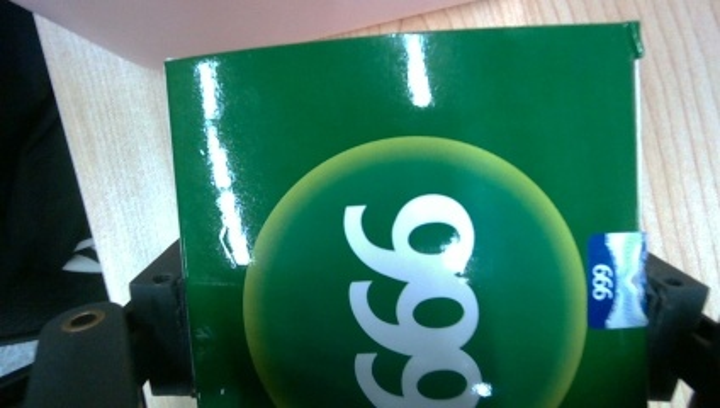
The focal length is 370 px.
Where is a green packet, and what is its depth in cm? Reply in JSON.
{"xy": [413, 242], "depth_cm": 6.3}
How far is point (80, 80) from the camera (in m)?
0.14
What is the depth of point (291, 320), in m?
0.07
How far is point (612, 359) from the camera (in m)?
0.07
